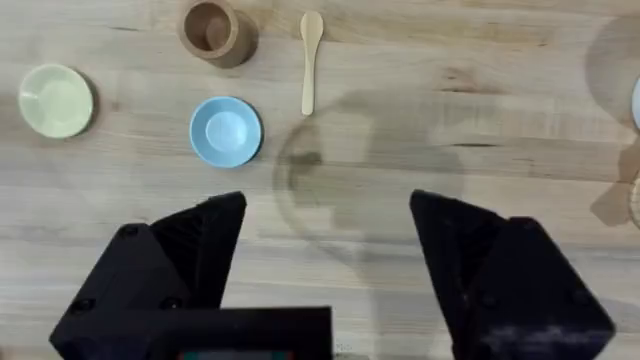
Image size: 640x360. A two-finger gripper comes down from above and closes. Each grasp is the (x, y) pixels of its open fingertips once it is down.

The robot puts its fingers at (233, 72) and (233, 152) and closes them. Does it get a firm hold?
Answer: No

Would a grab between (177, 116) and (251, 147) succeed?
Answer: No

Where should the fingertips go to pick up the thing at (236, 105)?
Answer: [[224, 91], [231, 171]]

